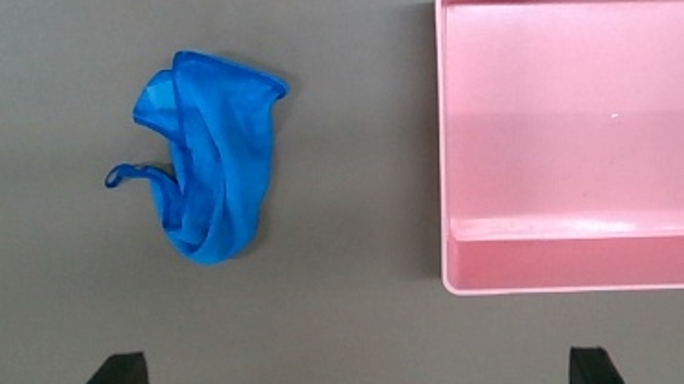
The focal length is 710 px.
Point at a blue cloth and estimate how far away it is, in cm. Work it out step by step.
Location: (208, 105)
Opposite edges: (169, 238), (228, 61)
Apparent span = √((228 - 169)² + (238 - 61)²) = 187 px
Physical span ≈ 16.6 cm
Depth = focal length × physical span / apparent span = 710 × 16.6 / 187 = 63.0 cm
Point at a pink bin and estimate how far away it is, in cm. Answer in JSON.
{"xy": [649, 133], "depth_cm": 63.6}
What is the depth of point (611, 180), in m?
0.642
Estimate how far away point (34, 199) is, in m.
0.656
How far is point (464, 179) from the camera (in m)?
0.646
